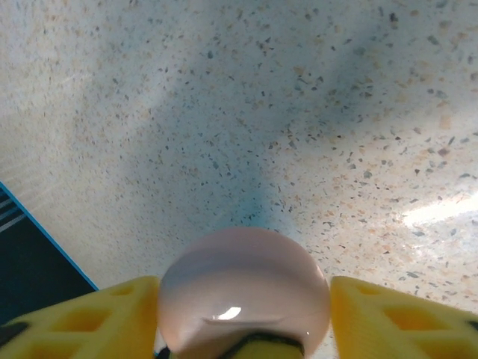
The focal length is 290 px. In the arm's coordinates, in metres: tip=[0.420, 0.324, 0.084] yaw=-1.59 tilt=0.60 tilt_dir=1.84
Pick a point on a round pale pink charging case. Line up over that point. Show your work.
Round pale pink charging case: at (241, 282)
Spot straight below the gripper: (244, 291)
Gap right in the image ≈ 0.004 m
Gap up in the image ≈ 0.017 m
Image right, in the arm's axes = (cos(yaw), sin(yaw)) = (cos(-1.59), sin(-1.59)) = (-0.019, -1.000)
Image up, in the arm's axes = (-sin(yaw), cos(yaw)) = (1.000, -0.019)
Move = gap right × image right + gap up × image up = 0.004 × (-0.019, -1.000) + 0.017 × (1.000, -0.019) = (0.017, -0.004) m
Target = tip + move = (0.420, 0.324) + (0.017, -0.004) = (0.437, 0.320) m
Distance to move = √(0.017² + (-0.004)²) = 0.017 m
Lined up already (within 0.02 m)? 0.017 < 0.02, so yes
